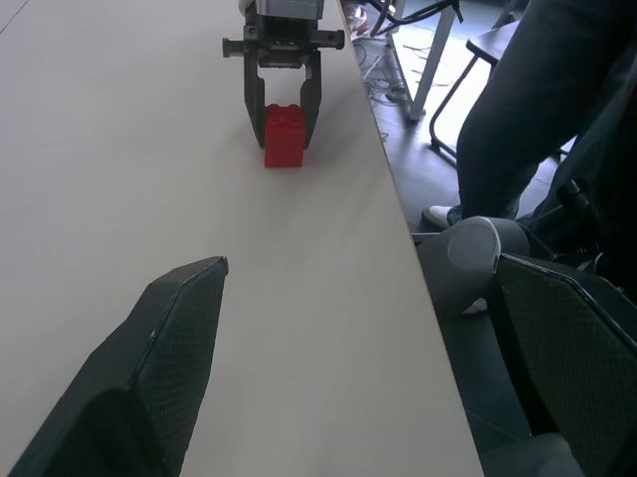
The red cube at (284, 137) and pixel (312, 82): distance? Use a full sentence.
From the red cube at (284, 137) to pixel (312, 82) it is 4.8 centimetres.
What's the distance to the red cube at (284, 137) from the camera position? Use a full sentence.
The photo places the red cube at (284, 137) at a depth of 29.6 centimetres.
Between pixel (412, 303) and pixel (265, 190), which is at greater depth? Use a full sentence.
Of the two, pixel (412, 303) and pixel (265, 190), the farther is pixel (265, 190).
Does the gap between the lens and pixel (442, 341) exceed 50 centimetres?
No.
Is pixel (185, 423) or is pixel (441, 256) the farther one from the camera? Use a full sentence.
Ranking pixel (185, 423) and pixel (441, 256) by depth, the farther comes out as pixel (441, 256).
